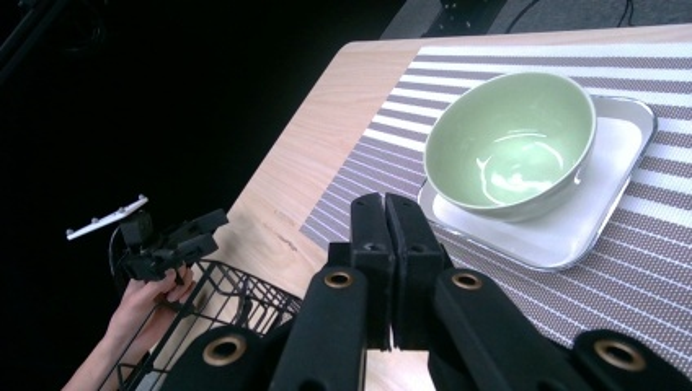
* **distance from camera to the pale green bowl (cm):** 31
